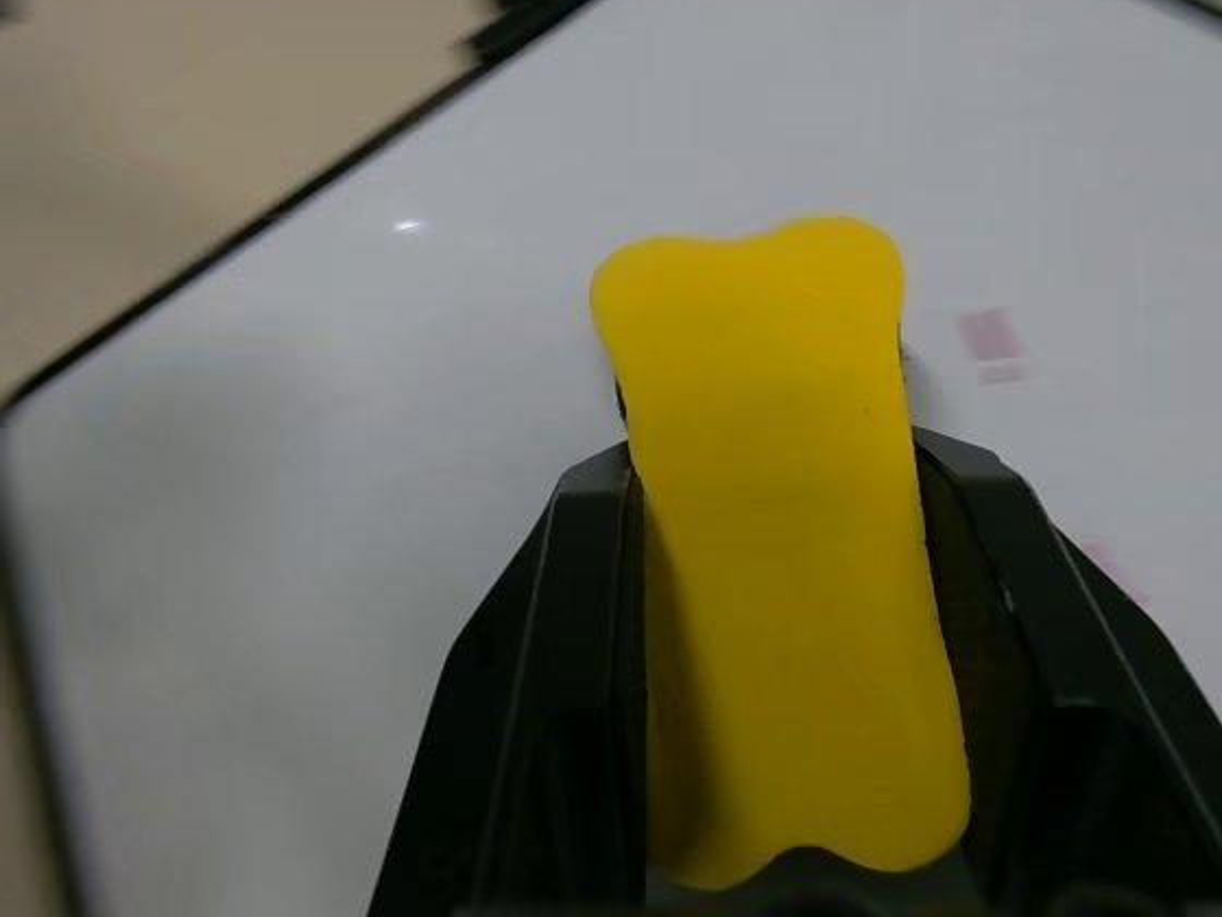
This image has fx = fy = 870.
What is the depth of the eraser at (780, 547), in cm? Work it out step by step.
True size ≈ 6.2 cm
Edge pixels: (746, 239), (814, 845)
Apparent size = √((814 - 746)² + (845 - 239)²) = 610 px
Distance = focal length · true size / apparent size = 870 · 6.2 / 610 = 8.8 cm
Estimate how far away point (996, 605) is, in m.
0.070
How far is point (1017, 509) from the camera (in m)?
0.078
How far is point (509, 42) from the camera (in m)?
0.154
